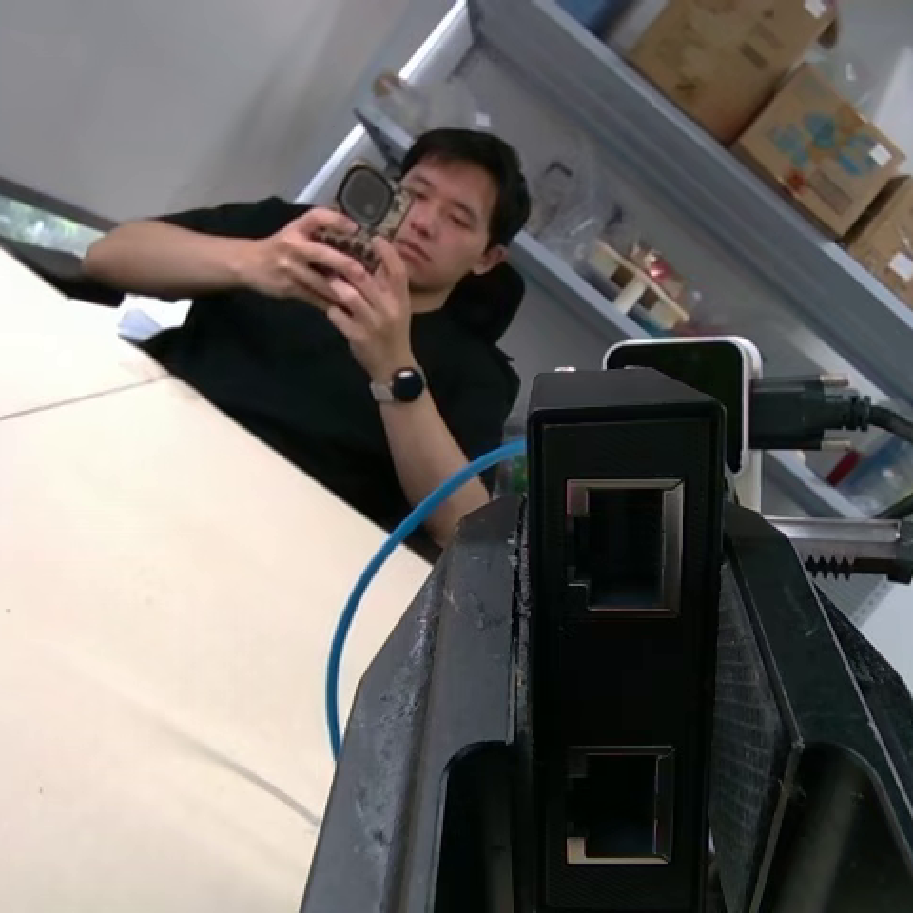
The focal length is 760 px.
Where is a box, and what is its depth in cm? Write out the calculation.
Position in the image: (811, 143)
Opposite edges: (769, 105), (876, 197)
Span in pixels = √((876 − 769)² + (197 − 105)²) = 141 px
Actual span ≈ 28.4 cm
Depth = focal length × actual span ÷ span in pixels = 760 × 28.4 ÷ 141 = 153.1 cm
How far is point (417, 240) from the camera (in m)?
1.02
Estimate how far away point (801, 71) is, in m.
1.44
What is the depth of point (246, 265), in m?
0.83
